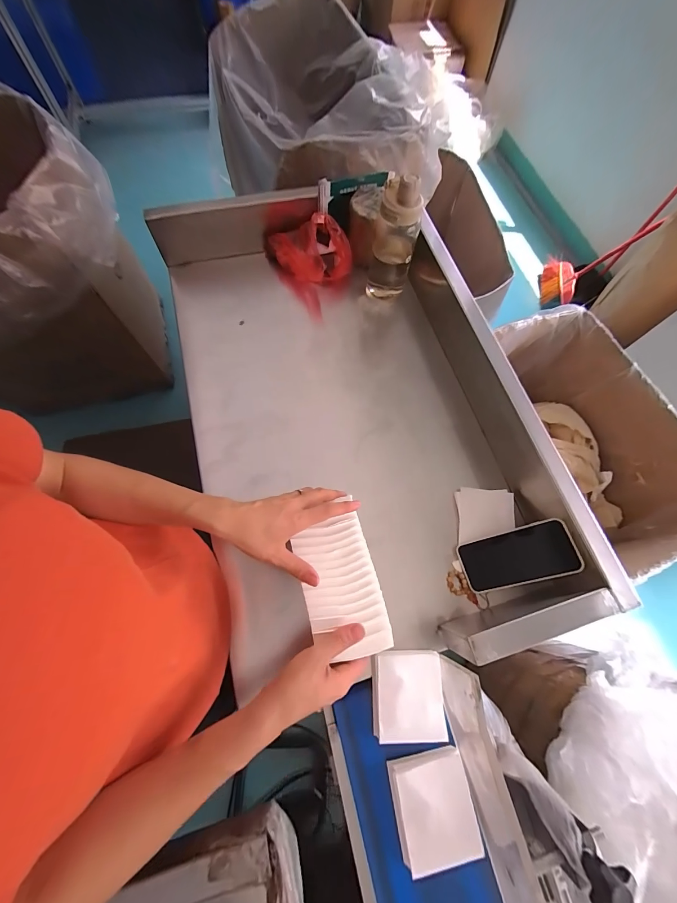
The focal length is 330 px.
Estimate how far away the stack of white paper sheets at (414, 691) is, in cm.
43.5
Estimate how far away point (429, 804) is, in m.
0.381
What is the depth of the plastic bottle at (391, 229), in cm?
62.1
